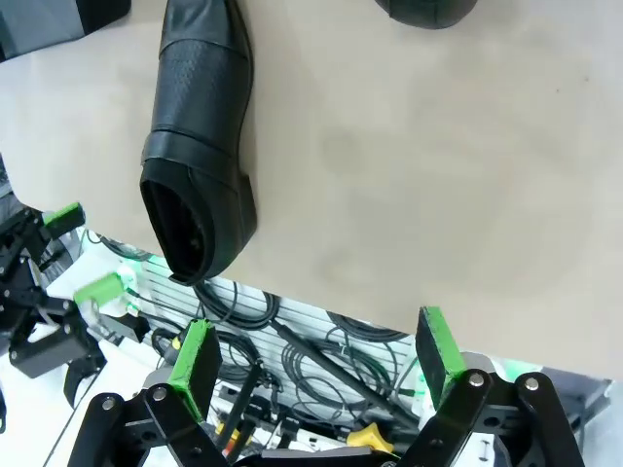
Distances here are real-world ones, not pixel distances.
Q1. Straight-line distance, the point at (472, 384) to the point at (505, 296)?
A1. 25.3 cm.

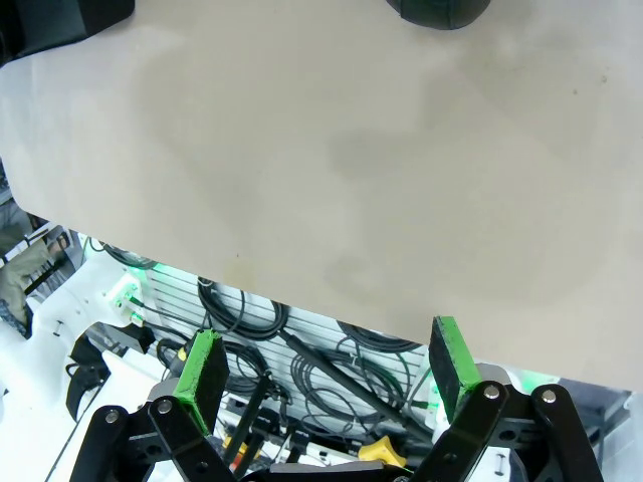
Q2. Straight-line distance, the point at (286, 65) to the point at (486, 44)?
A2. 15.1 cm.

